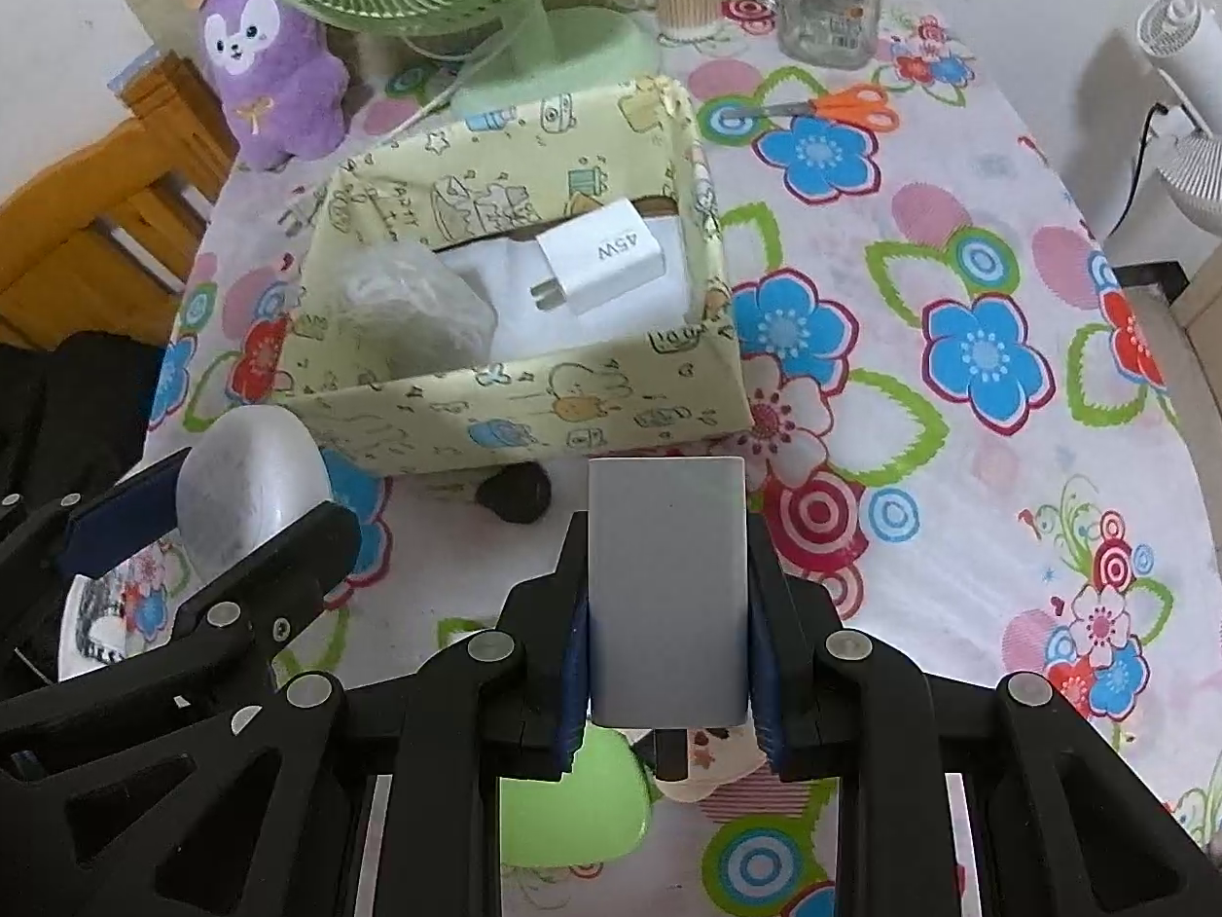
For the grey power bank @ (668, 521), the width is 2.5 centimetres.
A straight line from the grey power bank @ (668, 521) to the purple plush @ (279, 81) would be 50.4 centimetres long.
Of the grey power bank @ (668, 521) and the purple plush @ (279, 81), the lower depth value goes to the grey power bank.
